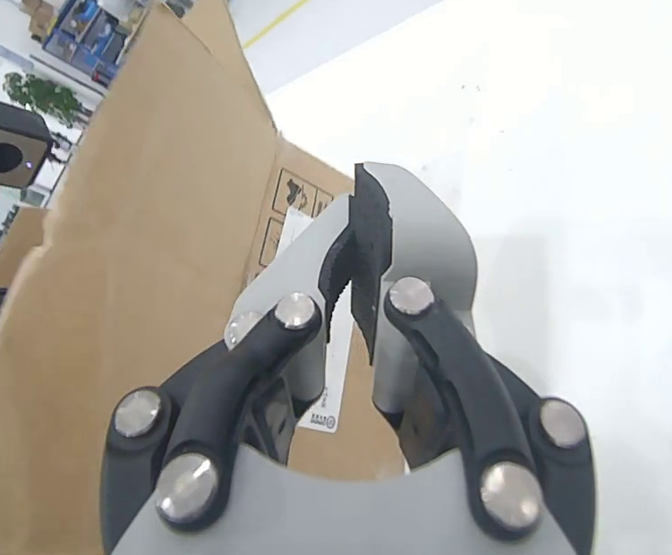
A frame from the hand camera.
Work out how far pixel (x=277, y=405) is from the camera's viewpoint. Measure in centimetres.
Somewhere near 8.6 cm.
distance camera pixel (x=67, y=70)
Measure in centimetres.
It's about 503.0 cm away.
Quick one: pixel (x=562, y=267) nearer the lens than pixel (x=367, y=59)? Answer yes or no.
yes
If I'm looking through this camera, how far away is pixel (x=661, y=260)? Measure in centimetres.
It's 22.8 cm away.
